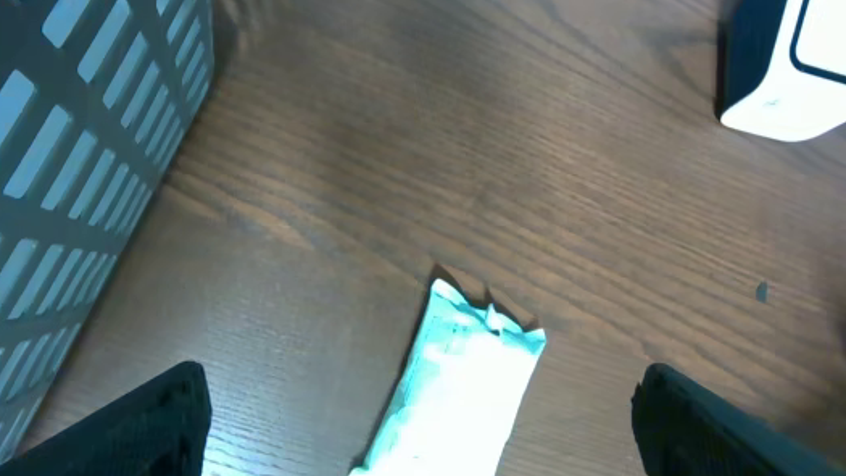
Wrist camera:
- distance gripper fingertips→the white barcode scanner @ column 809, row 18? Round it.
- 0.42m away.
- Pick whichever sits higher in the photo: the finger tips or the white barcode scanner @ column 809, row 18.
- In the photo, the white barcode scanner @ column 809, row 18 appears higher than the finger tips.
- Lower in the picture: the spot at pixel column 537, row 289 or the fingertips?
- In the picture, the fingertips appear lower than the spot at pixel column 537, row 289.
